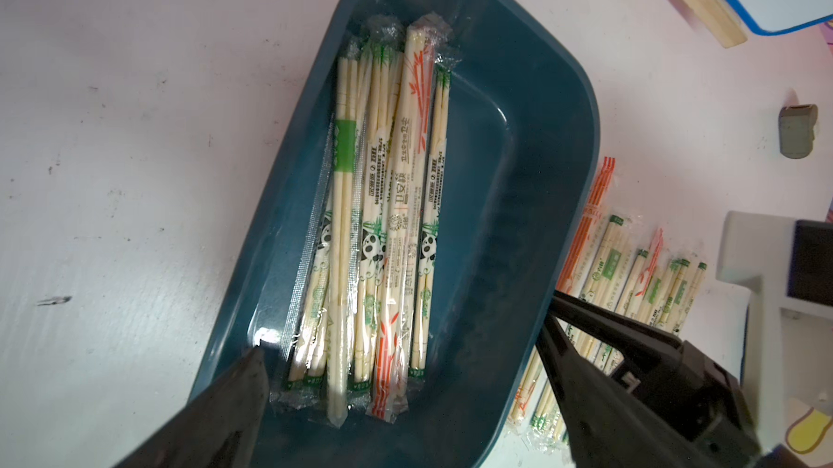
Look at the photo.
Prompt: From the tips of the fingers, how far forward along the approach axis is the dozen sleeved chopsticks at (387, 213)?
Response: Roughly 0.110 metres

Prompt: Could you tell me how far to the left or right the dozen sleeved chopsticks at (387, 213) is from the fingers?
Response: Left by 0.013 metres

